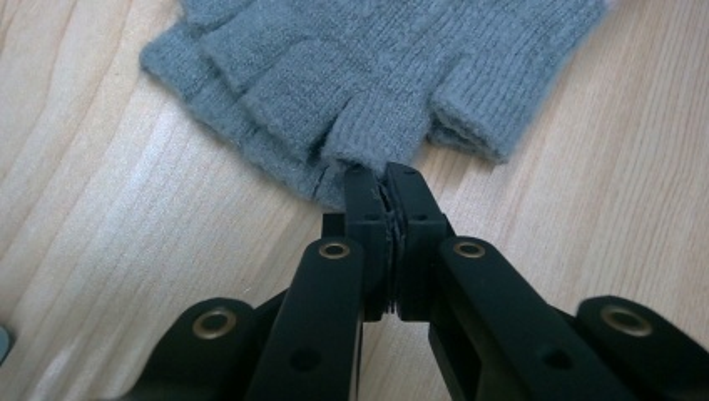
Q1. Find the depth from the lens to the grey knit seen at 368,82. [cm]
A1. 11.2cm.

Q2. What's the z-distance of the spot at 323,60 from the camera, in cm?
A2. 11.2cm.

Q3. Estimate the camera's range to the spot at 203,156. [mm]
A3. 113mm.

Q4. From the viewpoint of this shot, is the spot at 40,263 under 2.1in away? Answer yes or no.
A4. No.

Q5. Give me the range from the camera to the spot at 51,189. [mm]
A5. 106mm.

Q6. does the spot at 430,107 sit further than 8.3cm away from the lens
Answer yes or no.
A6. Yes.

